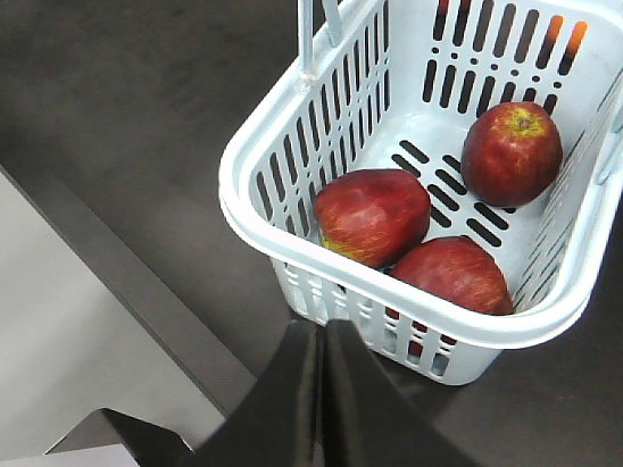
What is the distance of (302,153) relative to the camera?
38.4 centimetres

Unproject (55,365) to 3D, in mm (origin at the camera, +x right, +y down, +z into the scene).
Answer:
(-534, 275, 1208)

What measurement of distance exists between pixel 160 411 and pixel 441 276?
0.923 meters

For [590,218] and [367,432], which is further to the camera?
[590,218]

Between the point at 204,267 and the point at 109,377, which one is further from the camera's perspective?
the point at 109,377

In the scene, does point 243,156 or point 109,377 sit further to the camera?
point 109,377

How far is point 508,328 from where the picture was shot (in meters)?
0.243

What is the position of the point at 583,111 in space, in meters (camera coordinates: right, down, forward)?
(0.198, -0.089, 0.414)

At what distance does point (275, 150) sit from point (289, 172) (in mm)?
28

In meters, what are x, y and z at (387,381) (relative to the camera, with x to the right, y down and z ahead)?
(0.012, 0.024, 0.093)

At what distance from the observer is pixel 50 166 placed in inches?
20.77

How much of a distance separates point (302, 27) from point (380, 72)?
0.142 meters

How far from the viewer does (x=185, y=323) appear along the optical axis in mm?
390

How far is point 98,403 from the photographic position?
1.161m

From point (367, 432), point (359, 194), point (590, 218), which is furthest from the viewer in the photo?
point (359, 194)

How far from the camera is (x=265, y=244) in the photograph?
0.282 m

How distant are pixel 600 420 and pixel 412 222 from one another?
0.177 metres

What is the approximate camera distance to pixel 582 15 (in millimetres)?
367

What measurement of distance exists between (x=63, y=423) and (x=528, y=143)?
1.083 m

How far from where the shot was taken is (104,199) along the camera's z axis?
50.2 cm

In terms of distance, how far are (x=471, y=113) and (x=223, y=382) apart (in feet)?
0.979

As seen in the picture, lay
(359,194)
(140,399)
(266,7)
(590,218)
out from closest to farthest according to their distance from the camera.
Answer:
(590,218) → (359,194) → (266,7) → (140,399)

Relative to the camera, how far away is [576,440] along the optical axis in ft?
1.205
